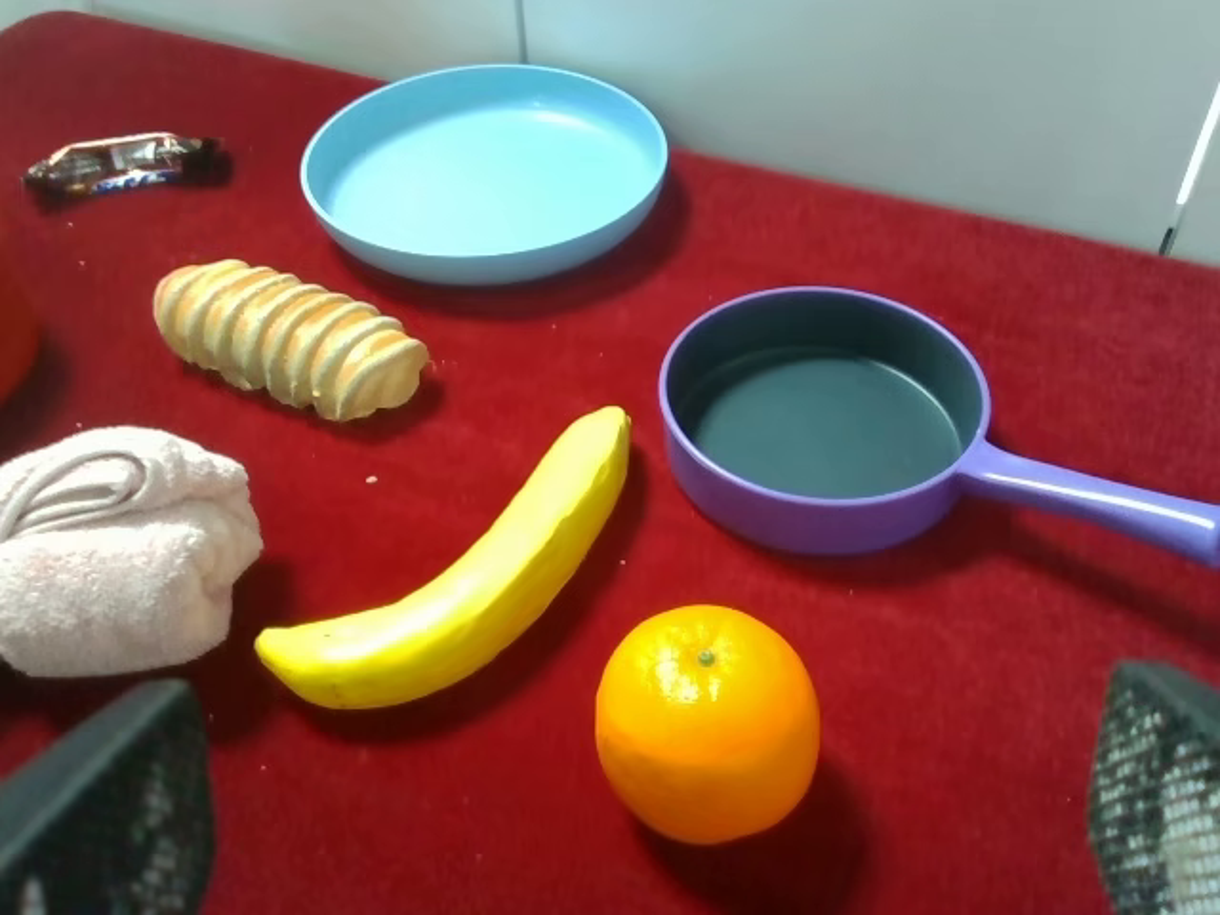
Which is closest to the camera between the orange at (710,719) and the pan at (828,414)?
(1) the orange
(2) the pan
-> 1
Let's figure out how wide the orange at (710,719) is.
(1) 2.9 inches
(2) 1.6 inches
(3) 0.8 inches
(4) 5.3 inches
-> 1
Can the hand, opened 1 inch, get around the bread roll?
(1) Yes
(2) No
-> 2
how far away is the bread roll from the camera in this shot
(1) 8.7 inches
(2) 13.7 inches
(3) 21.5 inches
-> 3
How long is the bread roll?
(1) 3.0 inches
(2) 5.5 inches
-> 2
